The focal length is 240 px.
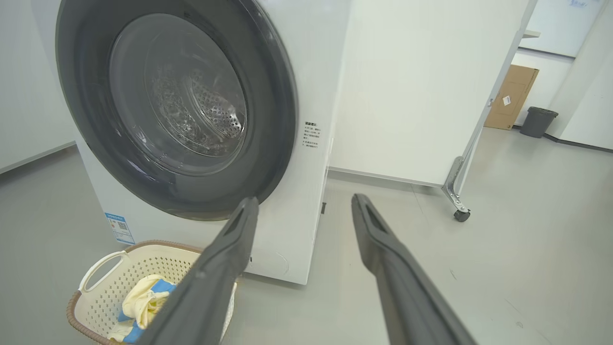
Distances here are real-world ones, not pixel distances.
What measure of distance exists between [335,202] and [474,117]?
2.206 ft

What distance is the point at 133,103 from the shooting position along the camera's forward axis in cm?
49.0

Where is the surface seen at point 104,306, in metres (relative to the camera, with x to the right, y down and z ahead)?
(-0.420, 0.284, 0.479)

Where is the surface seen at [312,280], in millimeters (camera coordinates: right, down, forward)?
(18, 306, 670)

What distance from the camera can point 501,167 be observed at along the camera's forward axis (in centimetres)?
157.0

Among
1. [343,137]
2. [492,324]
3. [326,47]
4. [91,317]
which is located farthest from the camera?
[343,137]

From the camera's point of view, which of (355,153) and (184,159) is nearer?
(184,159)

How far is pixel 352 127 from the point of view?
1.044m

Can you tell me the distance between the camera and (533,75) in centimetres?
239.8

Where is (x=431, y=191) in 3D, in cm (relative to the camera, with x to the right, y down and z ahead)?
(63.2, 10.3, 118.8)

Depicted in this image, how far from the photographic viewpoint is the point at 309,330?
0.549 meters

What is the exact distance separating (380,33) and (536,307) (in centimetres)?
100.7

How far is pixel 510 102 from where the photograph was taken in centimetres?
251.6

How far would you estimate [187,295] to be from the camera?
62 millimetres

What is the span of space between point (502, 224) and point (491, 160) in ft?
2.928

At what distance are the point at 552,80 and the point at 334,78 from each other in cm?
354.9

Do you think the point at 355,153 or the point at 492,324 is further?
the point at 355,153

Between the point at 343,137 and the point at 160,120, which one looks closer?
the point at 160,120

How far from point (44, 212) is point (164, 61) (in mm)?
816

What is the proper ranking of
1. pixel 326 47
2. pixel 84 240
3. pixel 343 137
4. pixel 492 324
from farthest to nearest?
pixel 343 137 → pixel 84 240 → pixel 492 324 → pixel 326 47

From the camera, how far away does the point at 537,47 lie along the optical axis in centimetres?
243.5

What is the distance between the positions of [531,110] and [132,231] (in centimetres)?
361.6

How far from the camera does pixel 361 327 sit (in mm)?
567
